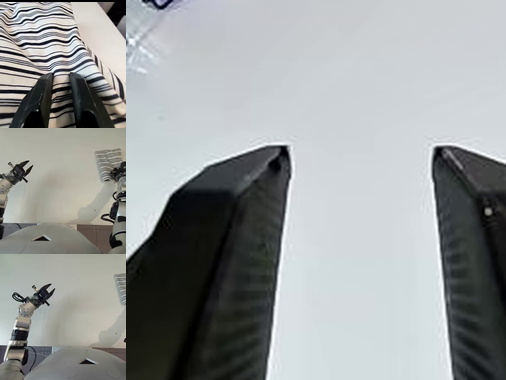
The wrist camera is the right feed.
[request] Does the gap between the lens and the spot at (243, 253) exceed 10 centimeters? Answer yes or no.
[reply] No
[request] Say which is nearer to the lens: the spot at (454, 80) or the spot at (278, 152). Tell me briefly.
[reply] The spot at (278, 152) is closer to the camera.
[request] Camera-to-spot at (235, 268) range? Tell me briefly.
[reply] Approximately 7.1 centimeters.
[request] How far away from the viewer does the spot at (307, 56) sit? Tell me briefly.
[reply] That's 36.8 centimeters.
